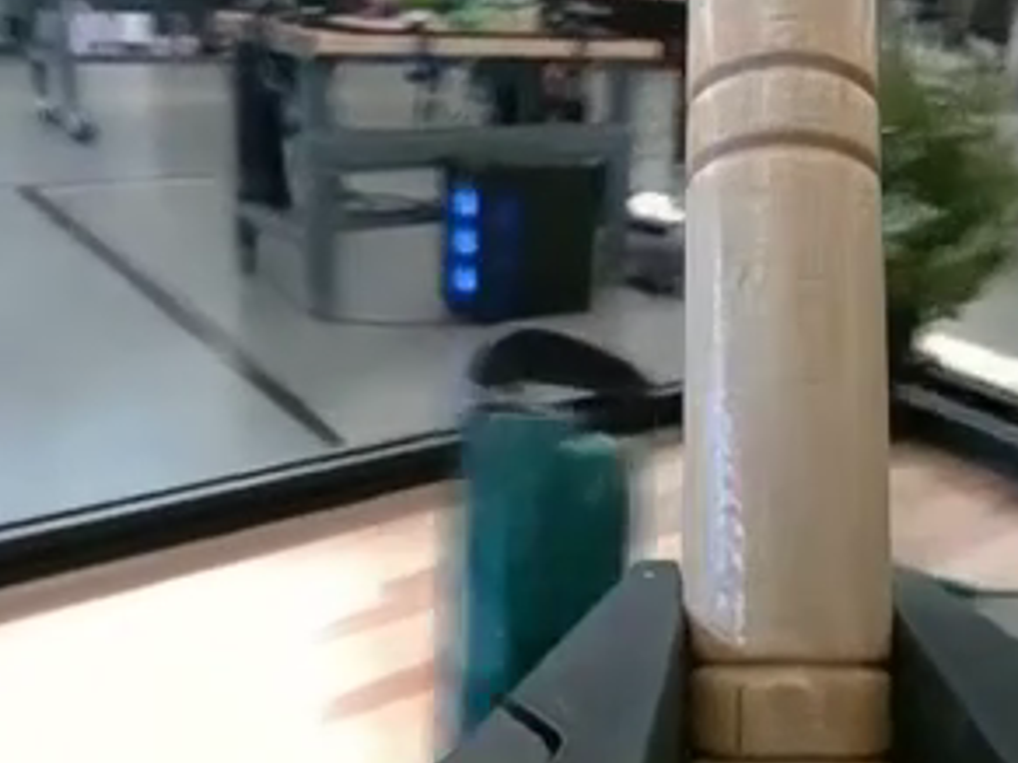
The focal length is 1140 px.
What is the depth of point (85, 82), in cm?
453.4
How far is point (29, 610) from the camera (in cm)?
40.5
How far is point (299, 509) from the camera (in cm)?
48.8
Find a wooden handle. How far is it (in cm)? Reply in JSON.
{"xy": [785, 491], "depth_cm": 9.0}
